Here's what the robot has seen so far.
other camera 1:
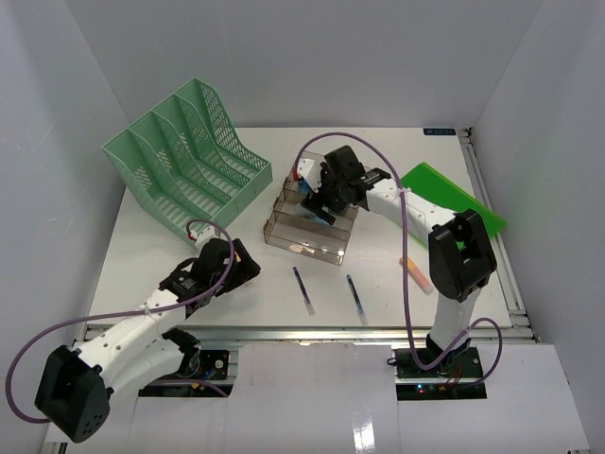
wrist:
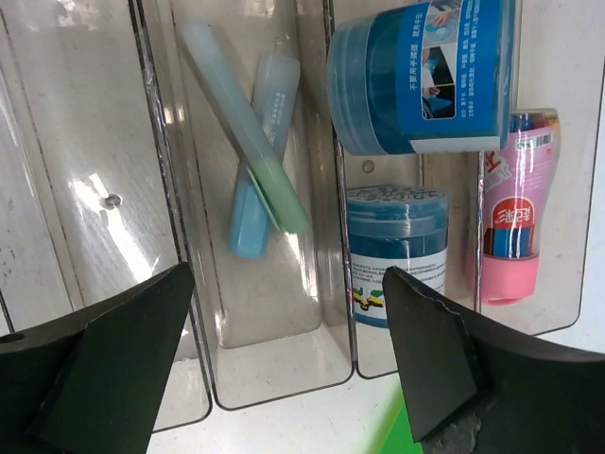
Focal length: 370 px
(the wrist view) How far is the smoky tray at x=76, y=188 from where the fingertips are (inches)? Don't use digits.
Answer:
six inches
